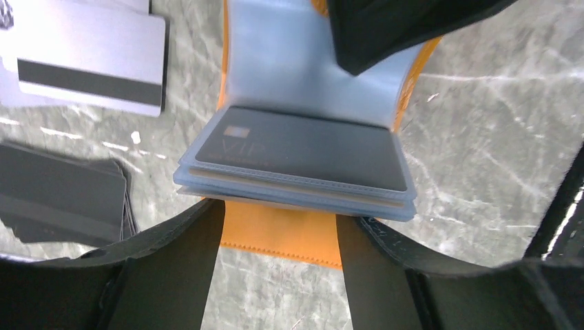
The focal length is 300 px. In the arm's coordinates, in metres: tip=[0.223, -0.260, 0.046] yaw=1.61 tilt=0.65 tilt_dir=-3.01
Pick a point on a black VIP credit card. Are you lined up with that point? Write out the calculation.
Black VIP credit card: at (335, 151)
Going straight down, the gripper lands at: (285, 182)
Gap right in the picture ≈ 0.026 m
Gap up in the picture ≈ 0.028 m
Picture right, in the arm's axes = (cos(yaw), sin(yaw)) = (cos(1.61), sin(1.61)) = (-0.039, 0.999)
Picture up, in the arm's axes = (-sin(yaw), cos(yaw)) = (-0.999, -0.039)
Move = gap right · picture right + gap up · picture up = 0.026 · (-0.039, 0.999) + 0.028 · (-0.999, -0.039) = (-0.029, 0.025) m
Target = tip + move = (0.223, -0.260) + (-0.029, 0.025) = (0.194, -0.235) m
Distance to move = √((-0.029)² + 0.025²) = 0.038 m
Lined up (within 0.02 m)? 0.038 ≥ 0.02, so no
